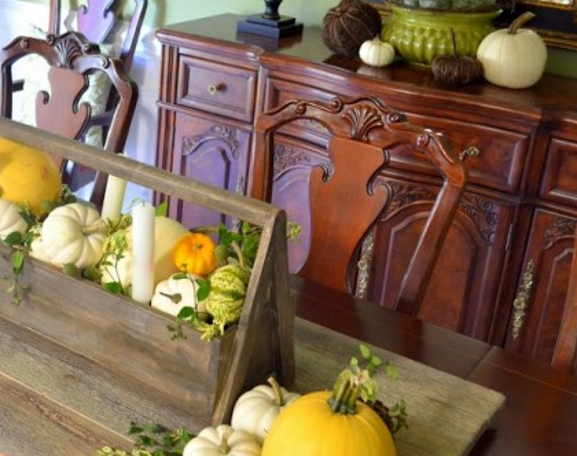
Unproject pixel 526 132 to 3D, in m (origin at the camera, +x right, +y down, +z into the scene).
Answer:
(0.58, -0.23, 2.17)

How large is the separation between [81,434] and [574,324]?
2.80ft

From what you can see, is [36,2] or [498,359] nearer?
[498,359]

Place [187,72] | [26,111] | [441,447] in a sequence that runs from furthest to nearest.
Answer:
[26,111]
[187,72]
[441,447]

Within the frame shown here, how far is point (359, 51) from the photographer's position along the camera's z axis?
7.95 ft

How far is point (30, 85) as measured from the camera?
320cm

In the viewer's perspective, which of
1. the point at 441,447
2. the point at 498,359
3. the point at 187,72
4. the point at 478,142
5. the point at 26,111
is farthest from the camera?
the point at 26,111

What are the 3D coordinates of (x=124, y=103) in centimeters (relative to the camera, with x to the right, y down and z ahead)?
(-37, -28, 194)

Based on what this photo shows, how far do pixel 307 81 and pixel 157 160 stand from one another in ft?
2.07

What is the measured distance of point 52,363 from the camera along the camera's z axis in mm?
1142

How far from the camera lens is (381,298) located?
249 cm

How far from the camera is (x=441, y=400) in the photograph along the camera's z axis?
118 cm

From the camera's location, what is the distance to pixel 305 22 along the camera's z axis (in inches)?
113

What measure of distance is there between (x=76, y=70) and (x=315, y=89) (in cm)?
66

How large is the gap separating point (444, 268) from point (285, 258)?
1414 millimetres

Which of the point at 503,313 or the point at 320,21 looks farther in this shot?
the point at 320,21

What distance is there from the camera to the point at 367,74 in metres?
2.29

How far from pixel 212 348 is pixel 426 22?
1565 mm

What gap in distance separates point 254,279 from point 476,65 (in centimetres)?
142

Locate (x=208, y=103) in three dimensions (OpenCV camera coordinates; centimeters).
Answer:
(-24, -37, 261)

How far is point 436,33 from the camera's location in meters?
2.34

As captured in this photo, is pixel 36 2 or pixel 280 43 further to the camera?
pixel 36 2

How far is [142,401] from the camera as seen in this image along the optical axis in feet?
3.57
